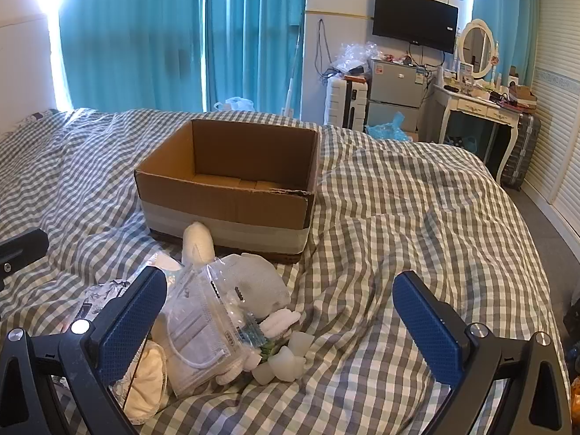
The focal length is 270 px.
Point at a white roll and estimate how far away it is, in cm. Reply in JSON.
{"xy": [198, 241], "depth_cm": 28.4}
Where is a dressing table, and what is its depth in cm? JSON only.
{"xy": [480, 107], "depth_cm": 151.8}
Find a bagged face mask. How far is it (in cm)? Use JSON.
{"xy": [203, 318], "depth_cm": 18.0}
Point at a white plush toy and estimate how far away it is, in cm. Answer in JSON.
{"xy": [255, 283], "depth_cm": 23.7}
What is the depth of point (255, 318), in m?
0.231
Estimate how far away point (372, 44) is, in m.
1.758
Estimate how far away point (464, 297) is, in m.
0.255
